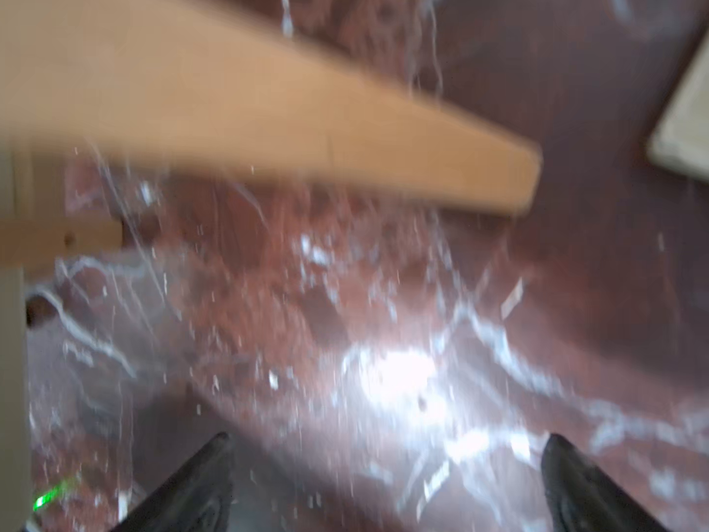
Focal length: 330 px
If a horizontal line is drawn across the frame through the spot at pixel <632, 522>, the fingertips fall above it.
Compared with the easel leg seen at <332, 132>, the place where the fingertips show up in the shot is lower.
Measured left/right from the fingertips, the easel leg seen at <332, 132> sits 0.4 in to the left.
